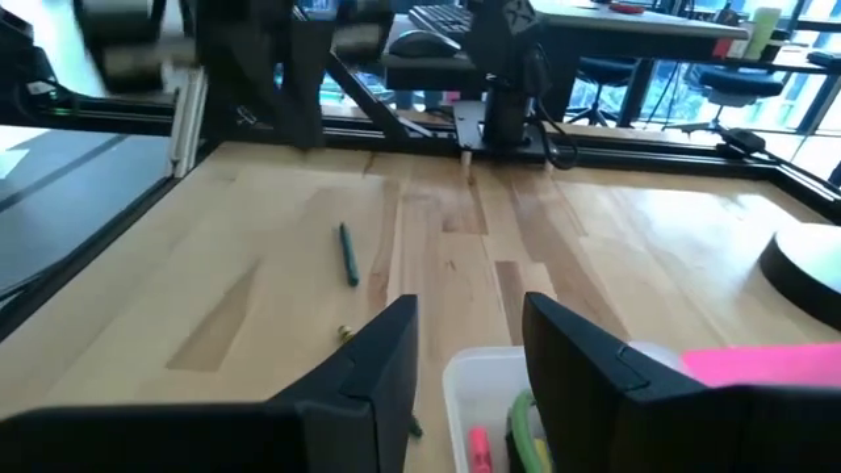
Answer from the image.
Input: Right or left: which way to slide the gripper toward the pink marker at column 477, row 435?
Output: right
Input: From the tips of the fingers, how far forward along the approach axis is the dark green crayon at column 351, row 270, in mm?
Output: 206 millimeters
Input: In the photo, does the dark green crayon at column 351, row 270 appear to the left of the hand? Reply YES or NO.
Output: YES
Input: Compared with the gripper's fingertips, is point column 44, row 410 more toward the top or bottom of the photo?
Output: bottom
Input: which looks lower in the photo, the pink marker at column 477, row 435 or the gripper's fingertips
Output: the pink marker at column 477, row 435
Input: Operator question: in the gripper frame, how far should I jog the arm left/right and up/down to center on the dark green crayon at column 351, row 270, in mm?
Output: left by 71 millimeters; down by 85 millimeters
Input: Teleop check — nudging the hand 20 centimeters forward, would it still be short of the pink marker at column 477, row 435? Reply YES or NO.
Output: NO
